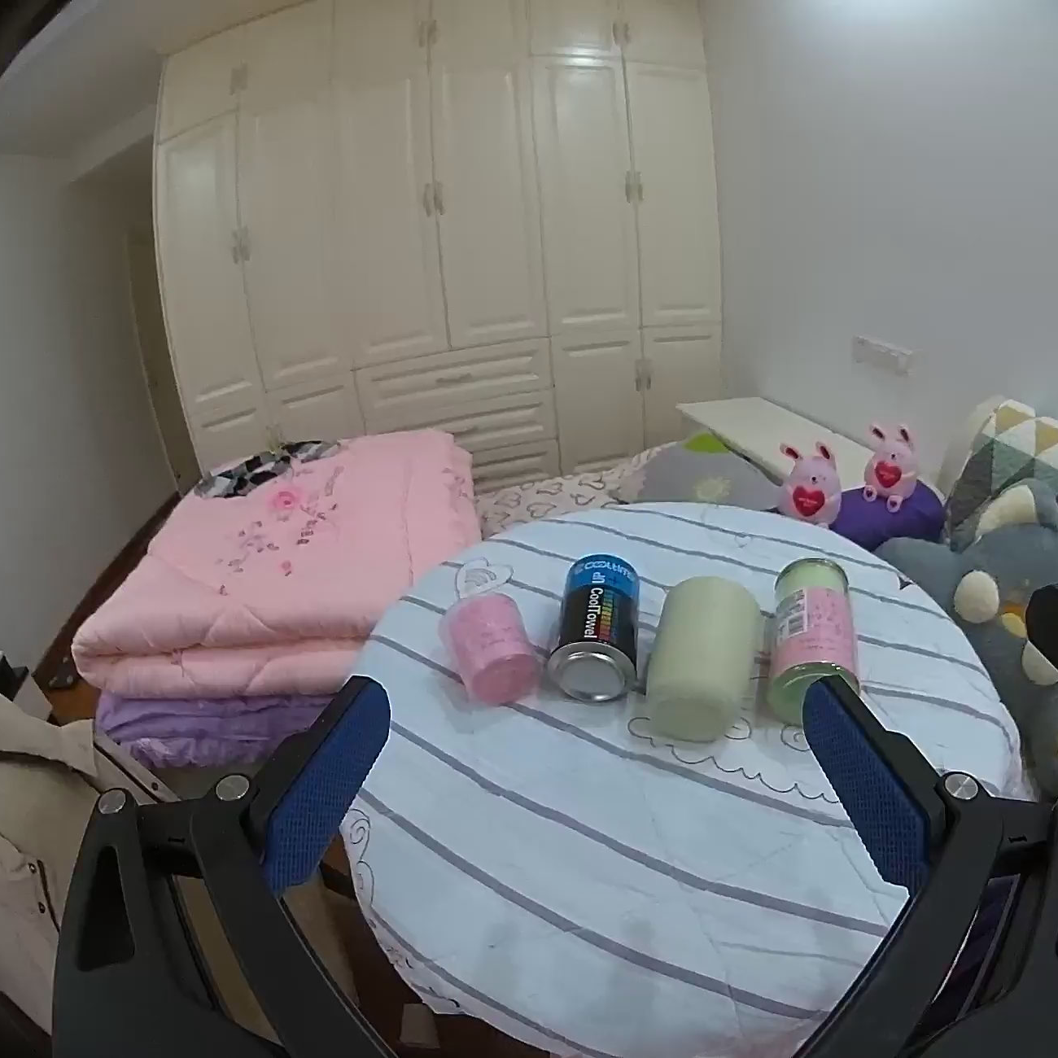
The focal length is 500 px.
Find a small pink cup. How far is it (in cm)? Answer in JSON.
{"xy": [483, 633], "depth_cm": 35.5}
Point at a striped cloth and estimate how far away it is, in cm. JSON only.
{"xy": [588, 883], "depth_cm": 23.4}
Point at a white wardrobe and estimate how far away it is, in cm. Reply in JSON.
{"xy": [452, 215], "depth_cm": 154.2}
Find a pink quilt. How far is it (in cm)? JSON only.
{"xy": [258, 592], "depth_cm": 75.4}
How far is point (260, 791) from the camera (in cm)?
6.2
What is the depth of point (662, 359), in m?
2.069
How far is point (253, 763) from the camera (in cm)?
78.4
